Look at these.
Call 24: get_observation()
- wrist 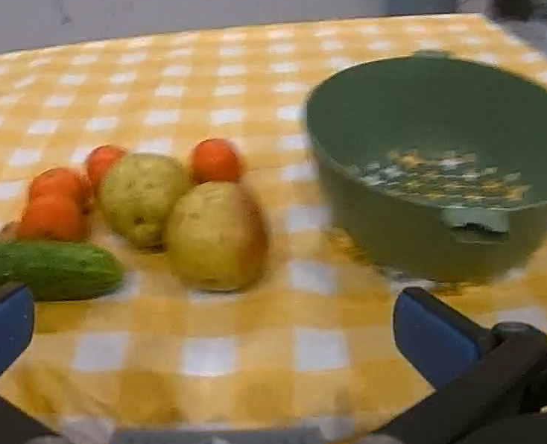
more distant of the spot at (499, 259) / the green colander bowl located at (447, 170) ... the green colander bowl located at (447, 170)
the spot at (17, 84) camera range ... 607 millimetres
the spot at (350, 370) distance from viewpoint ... 296 millimetres
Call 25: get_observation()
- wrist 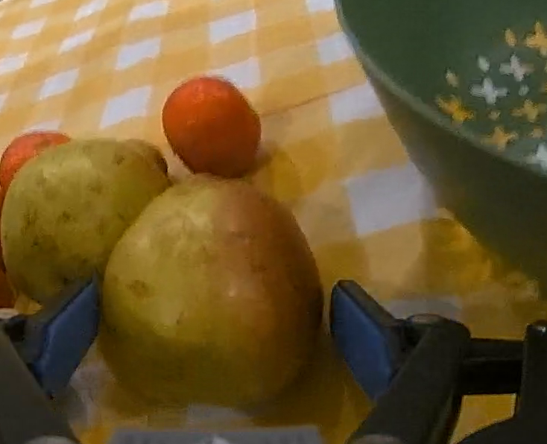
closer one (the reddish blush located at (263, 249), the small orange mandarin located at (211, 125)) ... the reddish blush
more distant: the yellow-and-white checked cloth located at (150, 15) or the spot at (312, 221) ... the yellow-and-white checked cloth located at (150, 15)
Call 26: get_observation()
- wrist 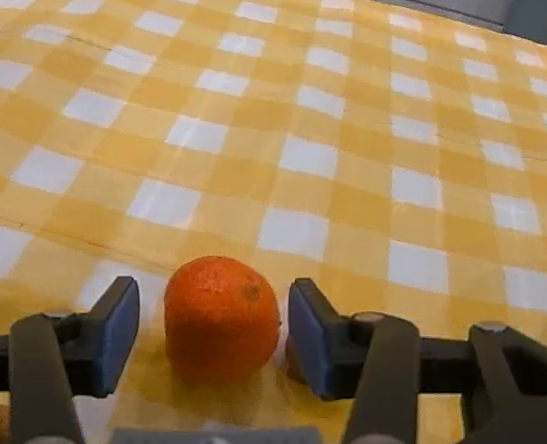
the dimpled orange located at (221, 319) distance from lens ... 179 millimetres
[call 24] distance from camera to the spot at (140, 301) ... 337 millimetres
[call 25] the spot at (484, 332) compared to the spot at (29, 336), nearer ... the spot at (29, 336)
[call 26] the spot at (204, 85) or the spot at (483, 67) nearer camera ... the spot at (204, 85)
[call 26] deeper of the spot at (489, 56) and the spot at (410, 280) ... the spot at (489, 56)
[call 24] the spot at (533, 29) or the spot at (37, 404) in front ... the spot at (37, 404)
